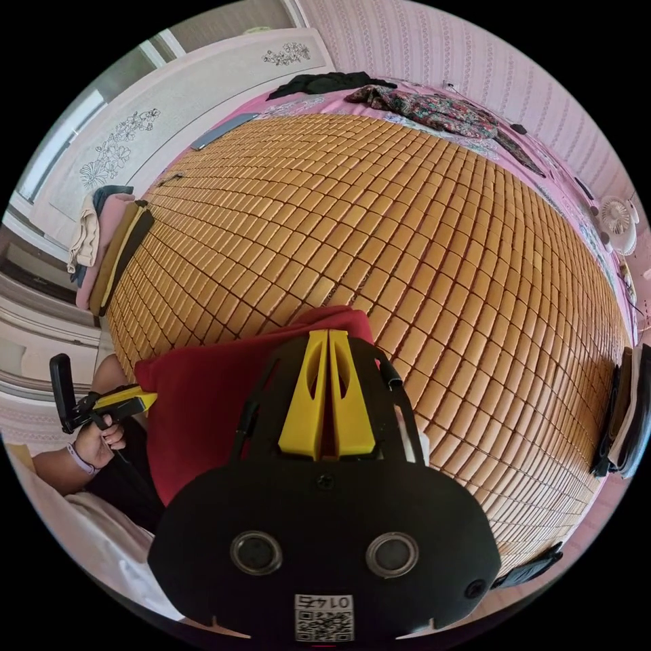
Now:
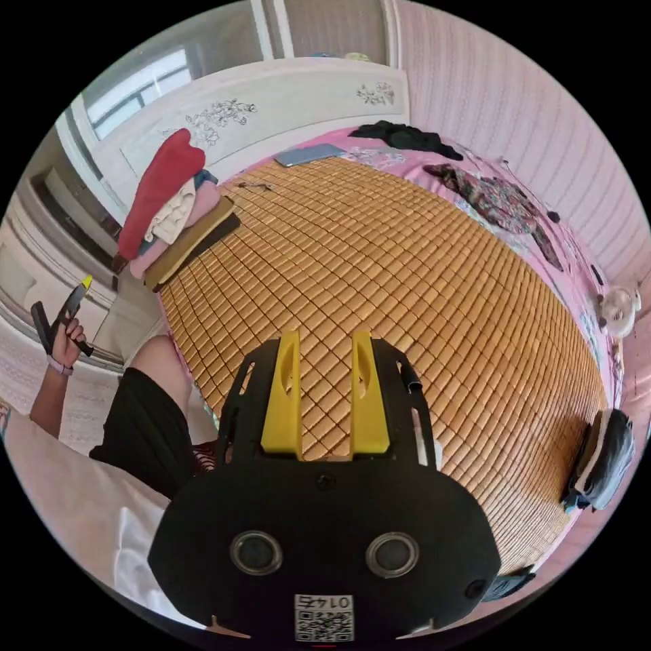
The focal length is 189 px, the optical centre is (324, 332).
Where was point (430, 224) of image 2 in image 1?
[351, 142]
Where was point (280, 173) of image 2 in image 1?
[193, 158]
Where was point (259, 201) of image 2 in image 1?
[172, 191]
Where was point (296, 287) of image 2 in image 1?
[190, 262]
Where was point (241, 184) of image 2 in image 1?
[161, 183]
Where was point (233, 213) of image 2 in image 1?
[147, 214]
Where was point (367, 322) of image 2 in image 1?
[261, 274]
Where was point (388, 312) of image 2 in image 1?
[289, 252]
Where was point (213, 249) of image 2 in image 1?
[135, 256]
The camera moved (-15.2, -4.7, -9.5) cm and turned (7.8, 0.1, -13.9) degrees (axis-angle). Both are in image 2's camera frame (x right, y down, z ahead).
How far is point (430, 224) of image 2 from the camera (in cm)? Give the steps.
Same point in image 1: (351, 142)
Lens distortion: too large to triangulate
Depth ≈ 43.5 cm
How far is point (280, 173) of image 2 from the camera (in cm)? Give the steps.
Same point in image 1: (193, 158)
Lens distortion: too large to triangulate
Depth ≈ 61.9 cm
